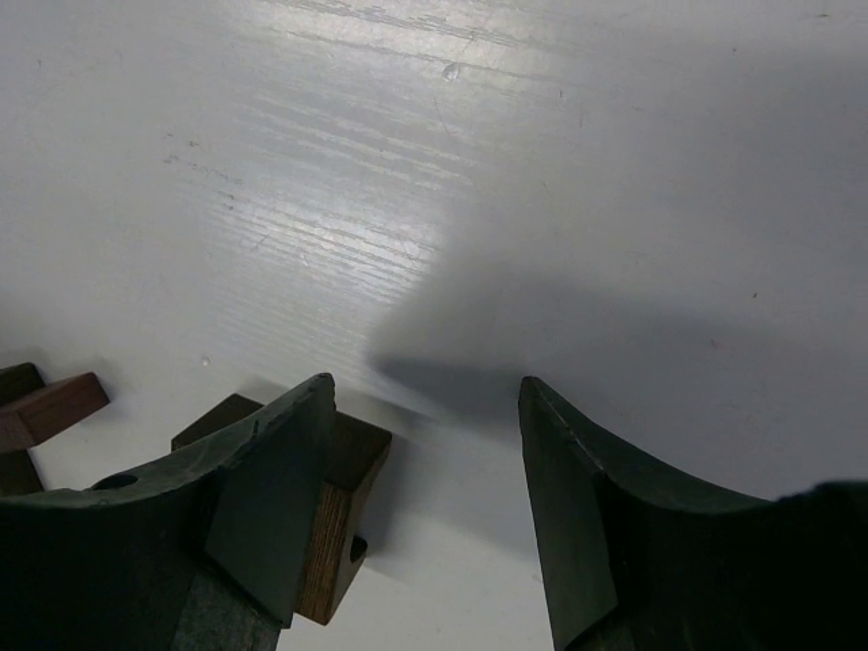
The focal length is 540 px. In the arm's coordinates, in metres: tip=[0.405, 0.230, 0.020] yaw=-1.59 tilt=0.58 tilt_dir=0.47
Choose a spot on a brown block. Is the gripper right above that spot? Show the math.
Brown block: pixel (49, 410)
Going straight down, the gripper lands at: (434, 377)
Gap right in the picture ≈ -0.135 m
Gap up in the picture ≈ -0.024 m
Picture right, in the arm's axes = (cos(yaw), sin(yaw)) = (cos(-1.59), sin(-1.59)) = (-0.019, -1.000)
Picture up, in the arm's axes = (-sin(yaw), cos(yaw)) = (1.000, -0.019)
Move = gap right · picture right + gap up · picture up = -0.135 · (-0.019, -1.000) + (-0.024) · (1.000, -0.019) = (-0.021, 0.135) m
New position = tip + move = (0.405, 0.230) + (-0.021, 0.135) = (0.384, 0.365) m
Length of the move = √((-0.021)² + 0.135²) = 0.137 m
Lined up (within 0.02 m)? 0.137 ≥ 0.02, so no
